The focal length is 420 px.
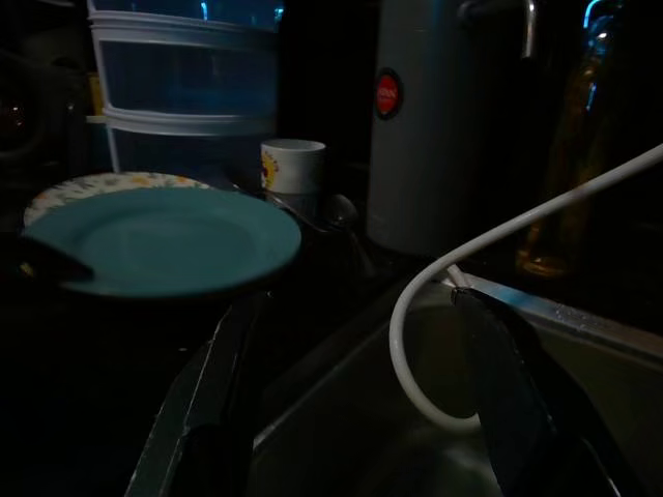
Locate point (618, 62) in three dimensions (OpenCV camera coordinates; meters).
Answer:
(0.234, -0.146, 0.342)

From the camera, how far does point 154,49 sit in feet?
1.641

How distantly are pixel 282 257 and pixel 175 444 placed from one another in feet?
0.923

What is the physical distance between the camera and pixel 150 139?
53.8 cm

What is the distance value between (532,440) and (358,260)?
352 mm

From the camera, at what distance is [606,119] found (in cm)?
35.5

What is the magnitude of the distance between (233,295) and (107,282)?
0.087 metres

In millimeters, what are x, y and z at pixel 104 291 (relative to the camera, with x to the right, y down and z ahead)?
(-152, 33, 276)

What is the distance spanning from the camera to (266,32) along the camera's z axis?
1.711 ft

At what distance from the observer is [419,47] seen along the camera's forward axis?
0.366 metres

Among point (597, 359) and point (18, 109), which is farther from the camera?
point (18, 109)

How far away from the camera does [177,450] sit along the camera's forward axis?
0.061m

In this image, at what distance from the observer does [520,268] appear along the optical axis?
433mm

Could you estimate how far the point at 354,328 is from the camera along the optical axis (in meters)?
0.337

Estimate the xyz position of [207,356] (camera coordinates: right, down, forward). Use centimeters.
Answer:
(-2.3, 2.1, 7.8)

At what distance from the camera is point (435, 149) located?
1.289 ft

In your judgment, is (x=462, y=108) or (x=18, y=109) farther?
(x=18, y=109)

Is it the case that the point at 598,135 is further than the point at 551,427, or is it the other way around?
the point at 598,135

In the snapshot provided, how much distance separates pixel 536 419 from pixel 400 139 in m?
0.357

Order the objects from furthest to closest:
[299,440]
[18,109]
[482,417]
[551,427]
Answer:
[18,109] > [299,440] > [482,417] > [551,427]

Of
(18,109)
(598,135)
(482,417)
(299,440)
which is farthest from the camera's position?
(18,109)

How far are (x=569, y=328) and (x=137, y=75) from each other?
55.2 cm

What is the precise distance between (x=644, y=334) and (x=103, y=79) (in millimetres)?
627
